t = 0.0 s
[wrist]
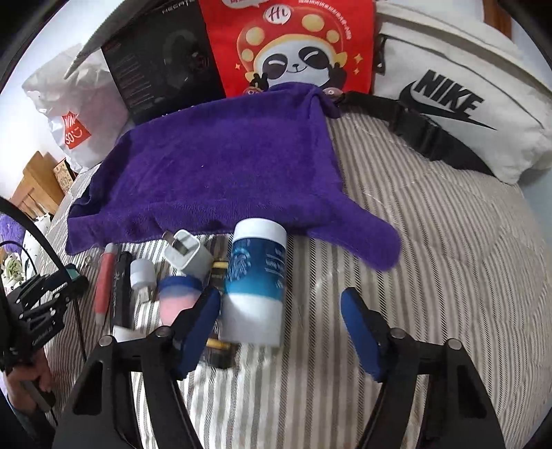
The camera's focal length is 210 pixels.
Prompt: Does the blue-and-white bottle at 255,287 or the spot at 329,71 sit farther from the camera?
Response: My answer is the spot at 329,71.

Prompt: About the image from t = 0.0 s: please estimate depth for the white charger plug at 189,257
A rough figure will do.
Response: Close to 5 in.

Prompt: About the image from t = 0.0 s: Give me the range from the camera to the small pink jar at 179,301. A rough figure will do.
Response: Depth: 5 in.

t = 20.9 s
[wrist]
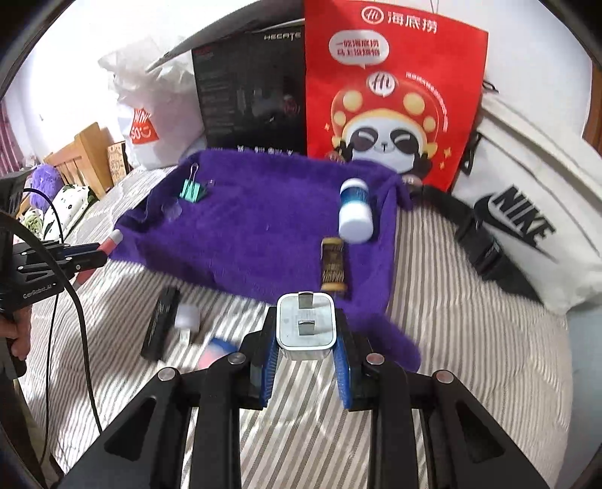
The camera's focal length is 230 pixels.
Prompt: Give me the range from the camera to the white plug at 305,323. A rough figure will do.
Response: 4 in.

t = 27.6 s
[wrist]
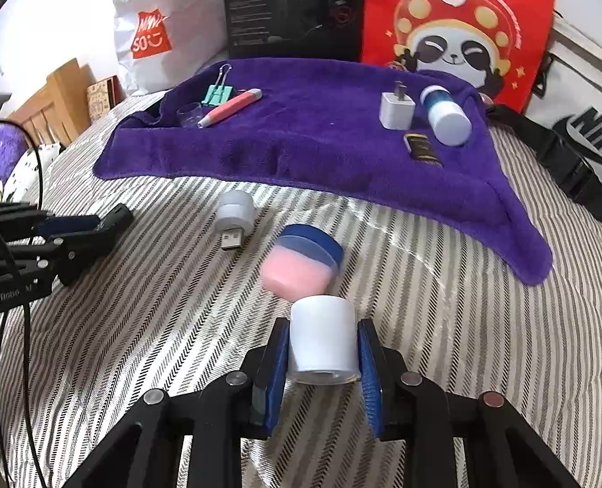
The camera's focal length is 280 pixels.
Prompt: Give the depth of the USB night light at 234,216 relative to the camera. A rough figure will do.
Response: Depth: 6 in.

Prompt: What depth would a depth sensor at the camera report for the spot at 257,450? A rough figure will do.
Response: About 4 in.

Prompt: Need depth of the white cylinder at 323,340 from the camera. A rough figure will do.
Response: Looks like 4 in.

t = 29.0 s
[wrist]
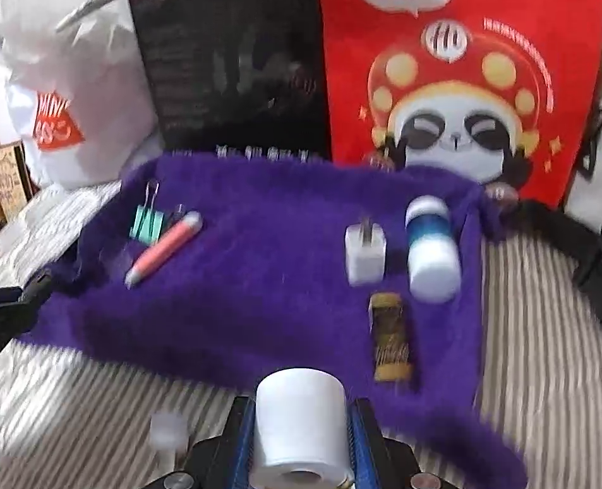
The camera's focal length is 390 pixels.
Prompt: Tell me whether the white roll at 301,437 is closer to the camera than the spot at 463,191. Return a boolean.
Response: True

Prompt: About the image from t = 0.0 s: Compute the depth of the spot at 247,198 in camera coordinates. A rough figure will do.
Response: Maybe 5 in.

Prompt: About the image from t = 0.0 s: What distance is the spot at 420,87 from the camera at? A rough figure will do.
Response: Looks like 7 in.

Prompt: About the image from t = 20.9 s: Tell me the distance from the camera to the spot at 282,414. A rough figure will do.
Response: About 6 in.

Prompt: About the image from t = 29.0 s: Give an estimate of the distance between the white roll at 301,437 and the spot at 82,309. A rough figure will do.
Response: About 9 in.

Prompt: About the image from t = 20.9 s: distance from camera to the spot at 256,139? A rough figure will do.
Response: I'd estimate 14 in.

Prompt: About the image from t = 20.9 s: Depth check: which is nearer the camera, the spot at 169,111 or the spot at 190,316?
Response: The spot at 190,316, I think.

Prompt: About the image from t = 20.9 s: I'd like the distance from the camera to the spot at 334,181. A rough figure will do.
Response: The depth is 12 in.

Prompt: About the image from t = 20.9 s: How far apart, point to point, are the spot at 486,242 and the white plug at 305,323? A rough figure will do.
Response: About 9 in apart.

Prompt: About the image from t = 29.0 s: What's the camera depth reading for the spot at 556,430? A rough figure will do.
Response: 7 in.

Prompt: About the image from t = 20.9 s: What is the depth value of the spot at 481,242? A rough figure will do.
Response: Roughly 8 in from the viewpoint.

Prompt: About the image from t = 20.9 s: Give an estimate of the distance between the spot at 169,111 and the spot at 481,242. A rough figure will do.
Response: Just about 20 in.

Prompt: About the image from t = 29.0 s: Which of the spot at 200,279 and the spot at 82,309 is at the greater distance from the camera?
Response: The spot at 200,279 is the farther one.

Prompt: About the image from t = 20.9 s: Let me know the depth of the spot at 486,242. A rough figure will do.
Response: I'd say 8 in.

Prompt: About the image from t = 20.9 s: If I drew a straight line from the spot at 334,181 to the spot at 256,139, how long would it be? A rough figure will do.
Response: Roughly 7 in in a straight line.

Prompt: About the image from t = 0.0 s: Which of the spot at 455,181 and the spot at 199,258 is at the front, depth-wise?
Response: Should be the spot at 199,258.

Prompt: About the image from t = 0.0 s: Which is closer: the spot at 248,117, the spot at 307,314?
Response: The spot at 307,314 is nearer the lens.

